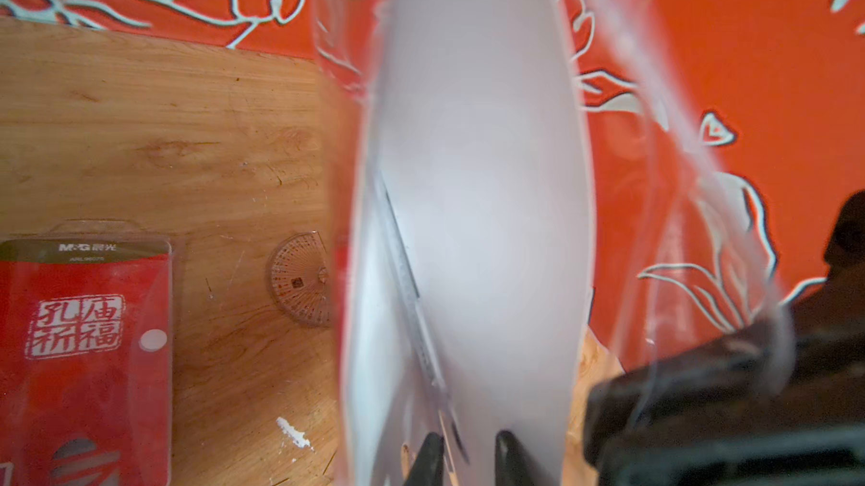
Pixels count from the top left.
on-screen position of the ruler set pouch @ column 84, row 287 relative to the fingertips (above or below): Above.
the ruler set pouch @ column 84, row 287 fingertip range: 27 cm.
